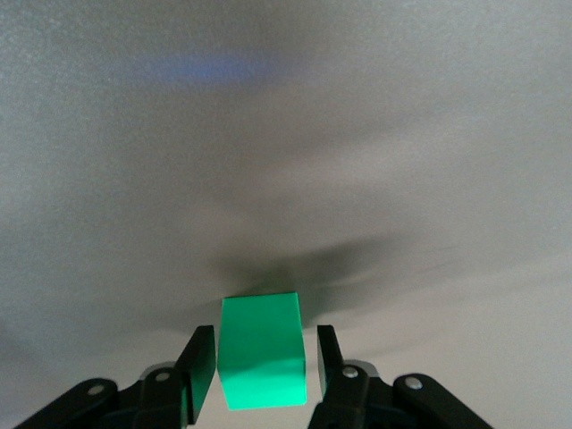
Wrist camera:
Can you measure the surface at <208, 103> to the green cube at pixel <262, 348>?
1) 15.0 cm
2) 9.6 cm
2) 9.6 cm

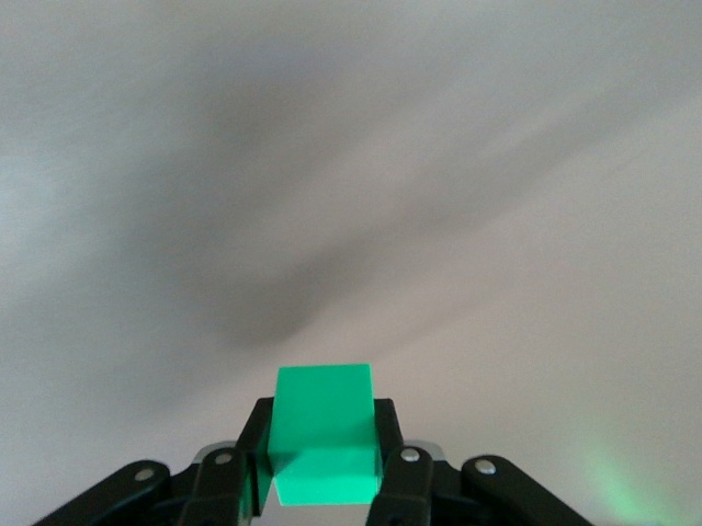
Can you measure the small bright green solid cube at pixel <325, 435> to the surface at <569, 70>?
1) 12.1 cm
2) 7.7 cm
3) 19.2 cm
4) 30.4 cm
3) 19.2 cm

